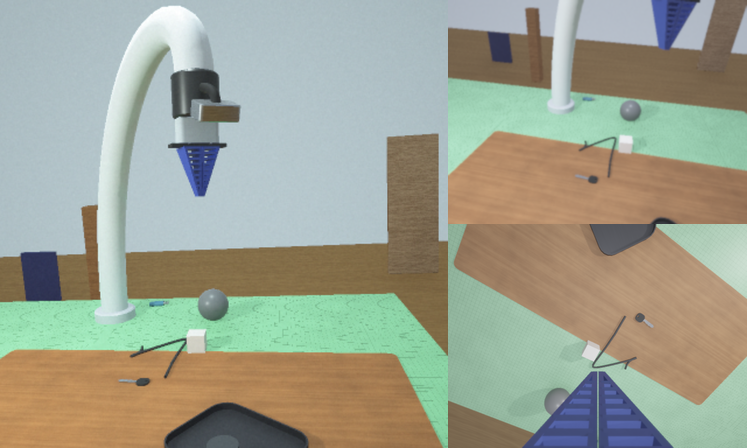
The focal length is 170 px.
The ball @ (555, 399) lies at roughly 39.2cm from the camera.
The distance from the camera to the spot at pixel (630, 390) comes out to 45.9cm.
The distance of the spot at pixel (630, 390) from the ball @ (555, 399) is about 20.1cm.
